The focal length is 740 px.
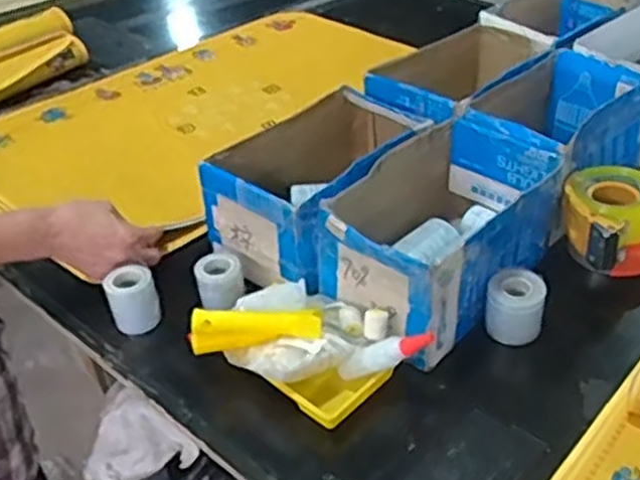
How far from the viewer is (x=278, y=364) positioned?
770 mm

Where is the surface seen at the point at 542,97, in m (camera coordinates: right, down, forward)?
(0.365, -0.235, 1.161)

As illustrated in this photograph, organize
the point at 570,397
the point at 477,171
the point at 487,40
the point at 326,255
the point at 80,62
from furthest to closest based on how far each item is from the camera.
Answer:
the point at 80,62, the point at 487,40, the point at 477,171, the point at 326,255, the point at 570,397

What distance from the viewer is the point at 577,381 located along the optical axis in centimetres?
78.1

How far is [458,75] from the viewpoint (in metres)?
1.269

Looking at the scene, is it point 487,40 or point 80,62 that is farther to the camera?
point 80,62

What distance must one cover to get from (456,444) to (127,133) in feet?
2.845

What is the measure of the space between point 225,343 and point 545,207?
428 millimetres

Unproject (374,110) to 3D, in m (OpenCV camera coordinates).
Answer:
(0.082, -0.186, 1.053)

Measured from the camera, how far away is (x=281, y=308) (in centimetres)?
83.1

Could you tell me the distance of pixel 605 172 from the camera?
0.933 metres

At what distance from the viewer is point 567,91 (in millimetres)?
1140

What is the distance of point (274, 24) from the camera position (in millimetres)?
1665

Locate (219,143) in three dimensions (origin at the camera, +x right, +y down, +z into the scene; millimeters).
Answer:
(-157, -161, 1263)

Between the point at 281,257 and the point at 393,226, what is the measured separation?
0.170m

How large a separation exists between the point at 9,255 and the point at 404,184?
0.458m

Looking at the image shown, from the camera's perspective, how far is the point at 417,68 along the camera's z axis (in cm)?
128.3

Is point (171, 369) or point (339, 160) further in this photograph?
point (339, 160)

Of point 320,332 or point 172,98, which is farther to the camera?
point 172,98

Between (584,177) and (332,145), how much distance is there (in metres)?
0.373

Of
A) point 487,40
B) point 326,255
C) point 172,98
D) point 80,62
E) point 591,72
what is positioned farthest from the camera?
point 80,62

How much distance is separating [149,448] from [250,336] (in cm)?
45.0

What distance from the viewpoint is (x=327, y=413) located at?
0.754m
